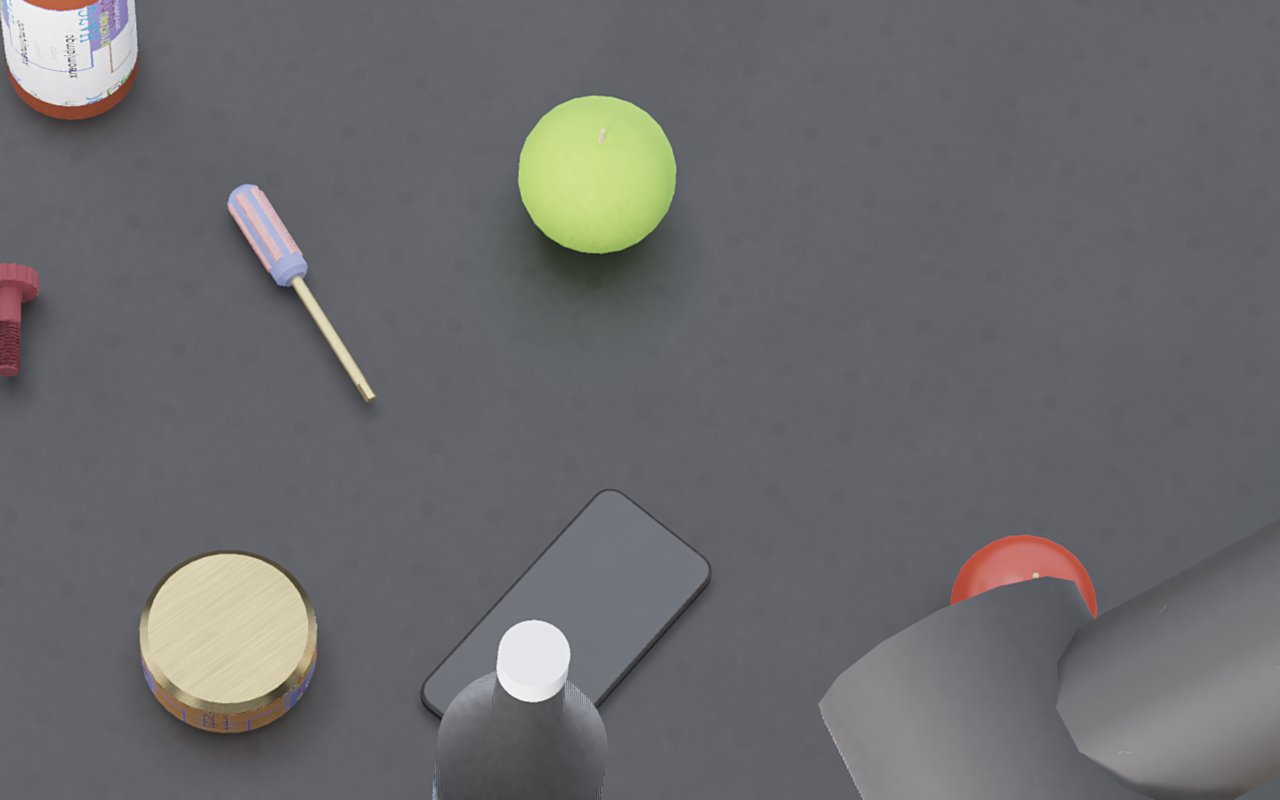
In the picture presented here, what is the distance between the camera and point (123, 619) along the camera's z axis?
7.376 feet

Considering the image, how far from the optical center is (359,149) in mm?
2363

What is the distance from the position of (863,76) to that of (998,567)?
0.312 meters

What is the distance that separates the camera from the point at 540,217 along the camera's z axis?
90.90 inches

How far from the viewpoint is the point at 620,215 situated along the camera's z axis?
229.4 cm

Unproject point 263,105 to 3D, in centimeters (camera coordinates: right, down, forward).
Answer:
(-19.4, -15.2, 237.0)

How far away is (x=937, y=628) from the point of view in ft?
5.205

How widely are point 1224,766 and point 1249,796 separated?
0.692 metres

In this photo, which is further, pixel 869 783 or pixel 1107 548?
pixel 1107 548

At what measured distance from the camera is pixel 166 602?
2.216 m

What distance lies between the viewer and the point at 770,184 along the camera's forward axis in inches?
93.34

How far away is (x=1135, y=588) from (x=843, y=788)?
0.604 feet

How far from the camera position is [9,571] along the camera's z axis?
7.397 ft

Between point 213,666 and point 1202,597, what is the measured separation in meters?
0.751

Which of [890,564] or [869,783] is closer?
[869,783]

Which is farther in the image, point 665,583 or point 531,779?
point 665,583

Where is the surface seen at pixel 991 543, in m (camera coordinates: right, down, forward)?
(0.172, 0.070, 2.245)
